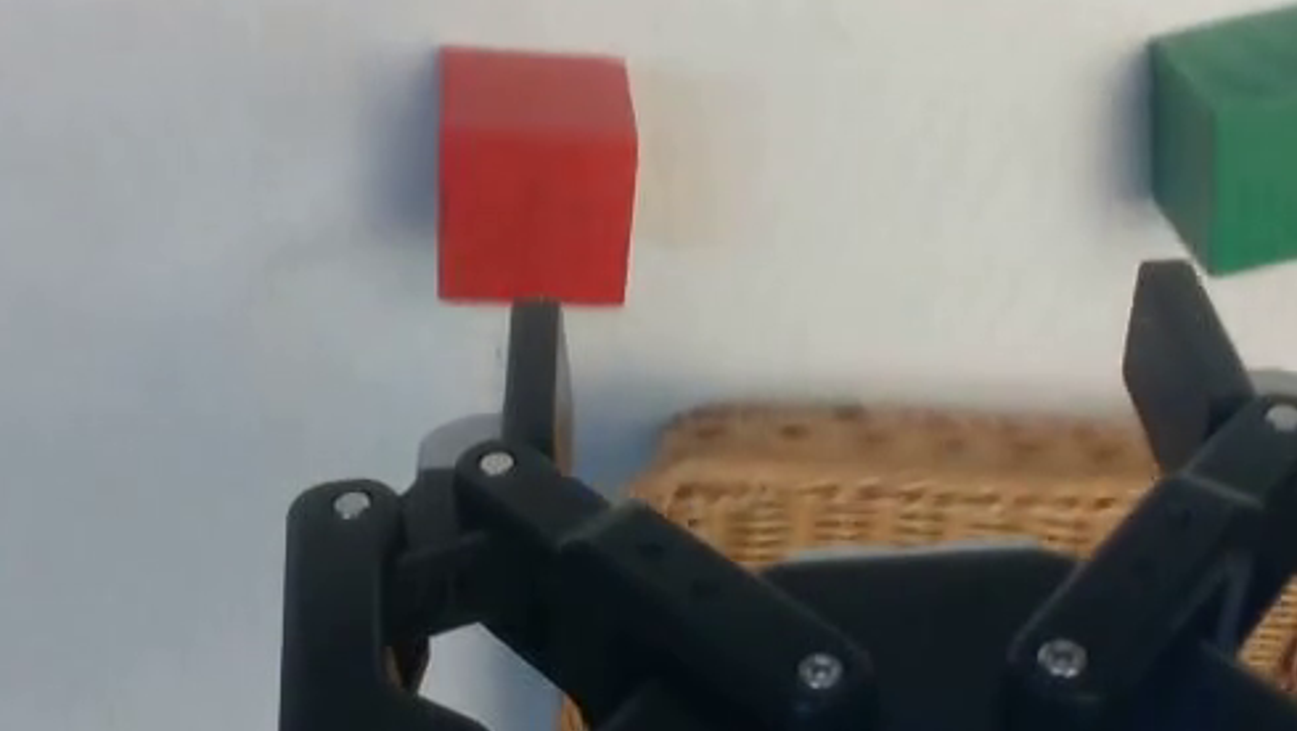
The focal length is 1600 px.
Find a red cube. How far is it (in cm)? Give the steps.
Position in the image: (541, 176)
Endpoints: (438, 177), (636, 177)
Apparent size = 636 − 438 = 198 px
Physical size ≈ 4.9 cm
Distance from the camera = focal length × physical size / apparent size = 1600 × 4.9 / 198 = 39.6 cm
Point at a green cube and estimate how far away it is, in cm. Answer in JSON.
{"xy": [1277, 131], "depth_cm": 41.1}
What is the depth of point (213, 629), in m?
0.550
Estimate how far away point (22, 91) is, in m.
0.429
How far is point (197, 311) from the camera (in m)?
0.473
